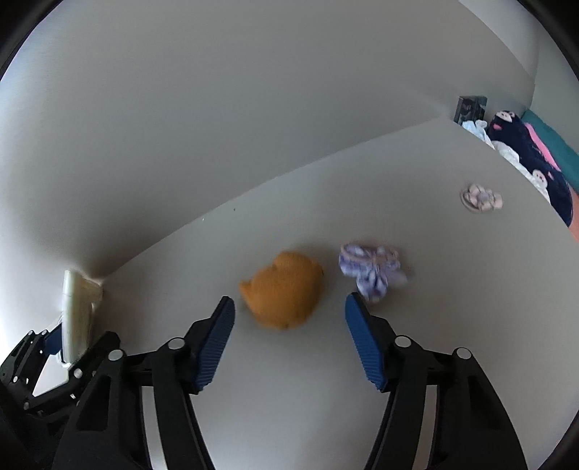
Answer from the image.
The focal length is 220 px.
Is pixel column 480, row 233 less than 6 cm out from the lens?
No
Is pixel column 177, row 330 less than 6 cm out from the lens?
No
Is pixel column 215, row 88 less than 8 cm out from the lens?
No
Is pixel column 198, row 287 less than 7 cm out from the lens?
No
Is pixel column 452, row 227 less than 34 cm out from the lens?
Yes
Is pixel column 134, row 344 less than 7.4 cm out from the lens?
No
